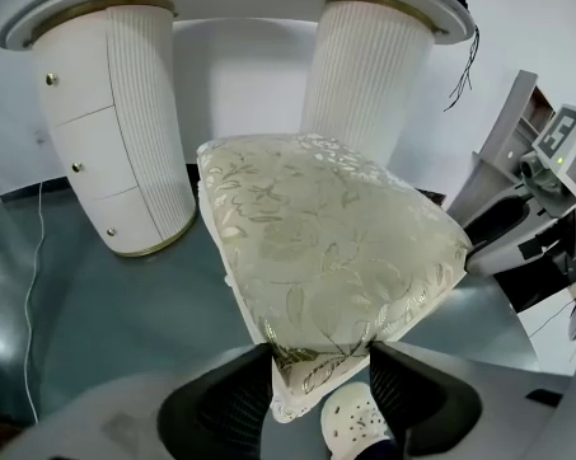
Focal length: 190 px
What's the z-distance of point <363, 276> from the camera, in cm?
10.2cm.

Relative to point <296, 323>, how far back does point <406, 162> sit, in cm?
82.9cm.

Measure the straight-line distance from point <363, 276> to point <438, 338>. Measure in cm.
57.2cm.

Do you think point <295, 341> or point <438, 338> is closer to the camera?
Point <295, 341>.

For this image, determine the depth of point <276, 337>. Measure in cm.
8.3cm.

